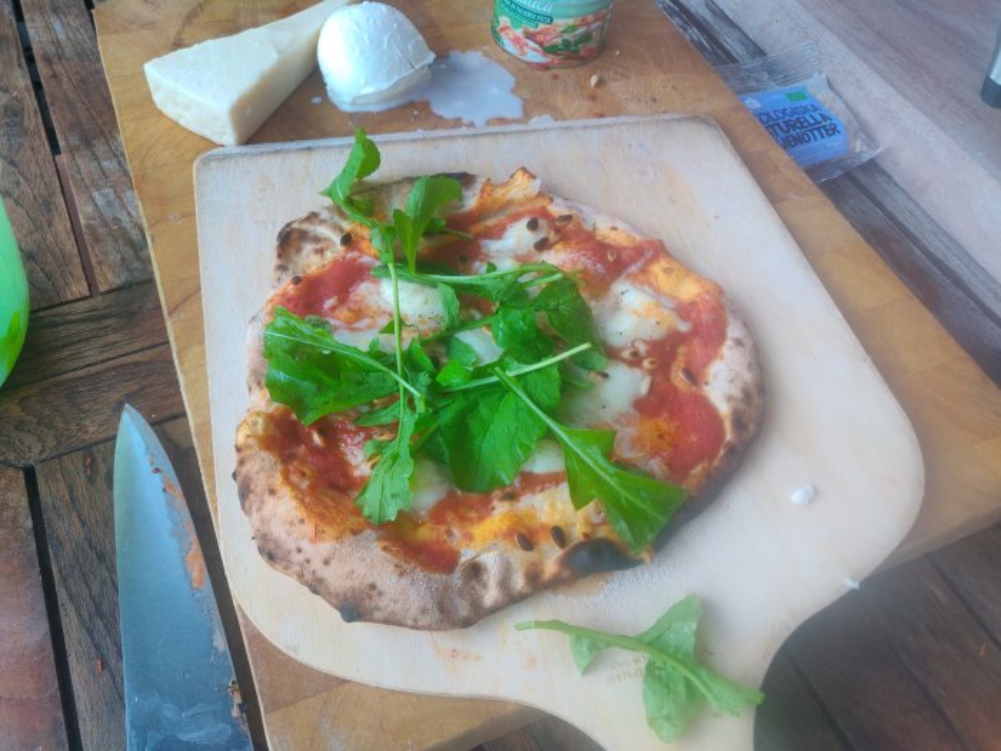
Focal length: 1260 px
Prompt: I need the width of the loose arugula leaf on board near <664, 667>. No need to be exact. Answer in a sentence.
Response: It's about 61 mm across.

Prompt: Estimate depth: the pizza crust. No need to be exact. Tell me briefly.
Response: 601 mm.

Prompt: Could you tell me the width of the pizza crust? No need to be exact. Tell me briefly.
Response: 257 mm

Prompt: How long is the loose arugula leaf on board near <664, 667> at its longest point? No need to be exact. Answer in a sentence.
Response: It's about 116 mm long.

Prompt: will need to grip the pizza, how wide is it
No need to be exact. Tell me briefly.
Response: Around 264 mm, I'd say.

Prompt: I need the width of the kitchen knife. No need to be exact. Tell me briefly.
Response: Somewhere near 48 mm.

